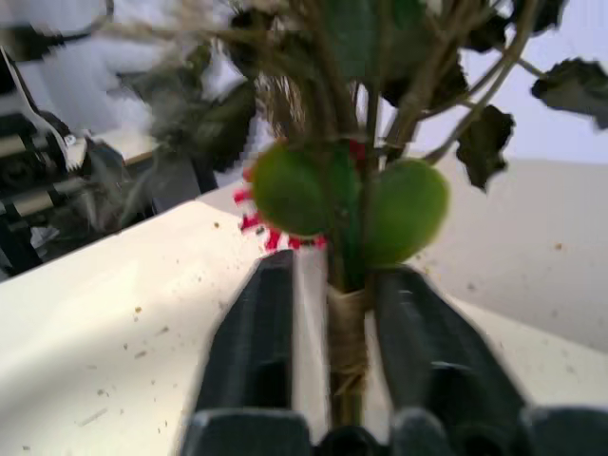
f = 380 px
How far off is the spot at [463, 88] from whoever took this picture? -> 10.5 centimetres
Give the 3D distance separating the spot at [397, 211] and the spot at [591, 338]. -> 30.3 centimetres
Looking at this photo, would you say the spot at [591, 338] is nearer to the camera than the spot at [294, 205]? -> no
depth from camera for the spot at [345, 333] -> 9.8 centimetres
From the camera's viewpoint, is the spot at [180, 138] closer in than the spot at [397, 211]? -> no
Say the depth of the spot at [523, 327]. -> 31.6 centimetres
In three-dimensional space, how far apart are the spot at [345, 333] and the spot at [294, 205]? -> 3.6 centimetres
